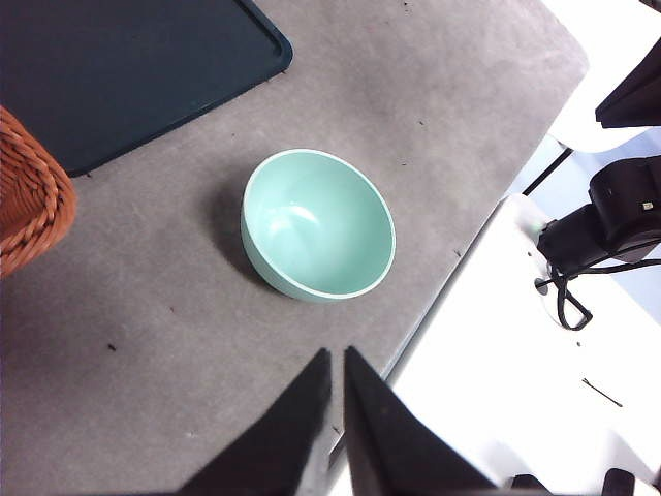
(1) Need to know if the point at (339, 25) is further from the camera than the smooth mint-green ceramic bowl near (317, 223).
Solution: yep
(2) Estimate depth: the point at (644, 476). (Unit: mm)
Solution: 464
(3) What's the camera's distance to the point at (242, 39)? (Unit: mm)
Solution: 449
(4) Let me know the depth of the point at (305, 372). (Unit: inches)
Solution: 4.2
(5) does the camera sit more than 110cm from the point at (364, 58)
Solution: nope
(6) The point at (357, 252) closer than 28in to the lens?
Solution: yep
